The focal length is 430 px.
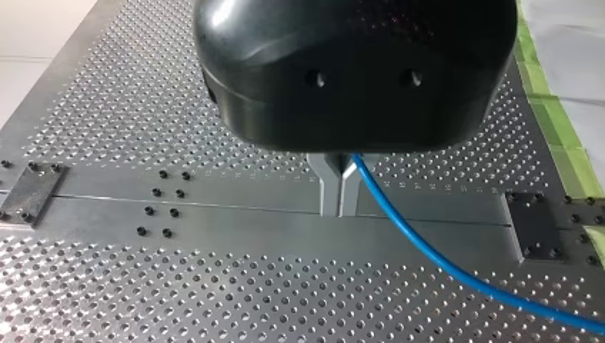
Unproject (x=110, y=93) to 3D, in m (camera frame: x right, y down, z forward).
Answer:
(-0.308, -0.143, 0.682)

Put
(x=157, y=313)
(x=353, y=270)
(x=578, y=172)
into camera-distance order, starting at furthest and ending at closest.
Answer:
1. (x=578, y=172)
2. (x=353, y=270)
3. (x=157, y=313)

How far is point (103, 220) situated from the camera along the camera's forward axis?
20.73 inches

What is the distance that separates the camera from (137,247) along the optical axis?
0.503 m

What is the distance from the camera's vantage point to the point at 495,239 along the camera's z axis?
0.522 meters

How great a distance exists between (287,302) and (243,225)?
0.113 m

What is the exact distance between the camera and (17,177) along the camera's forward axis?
1.858 feet

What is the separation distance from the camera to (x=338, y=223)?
1.742ft

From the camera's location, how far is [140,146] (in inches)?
23.99

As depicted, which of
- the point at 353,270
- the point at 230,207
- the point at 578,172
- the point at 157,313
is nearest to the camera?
the point at 157,313

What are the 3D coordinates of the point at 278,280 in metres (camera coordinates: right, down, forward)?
(-0.031, 0.106, 0.479)

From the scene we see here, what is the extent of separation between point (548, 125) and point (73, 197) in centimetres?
67.6

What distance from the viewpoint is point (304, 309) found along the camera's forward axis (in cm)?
45.8

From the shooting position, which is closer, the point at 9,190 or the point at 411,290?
the point at 411,290

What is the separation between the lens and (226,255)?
0.500m

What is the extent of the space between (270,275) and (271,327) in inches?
2.31

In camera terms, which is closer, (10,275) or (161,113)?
(10,275)

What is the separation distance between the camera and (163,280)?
476 millimetres

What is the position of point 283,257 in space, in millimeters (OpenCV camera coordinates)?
(-28, 84, 499)

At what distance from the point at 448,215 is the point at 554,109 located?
0.293 metres

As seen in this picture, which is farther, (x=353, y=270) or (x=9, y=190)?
(x=9, y=190)

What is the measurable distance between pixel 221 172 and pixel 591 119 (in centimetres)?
56.4

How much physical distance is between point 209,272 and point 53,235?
193mm
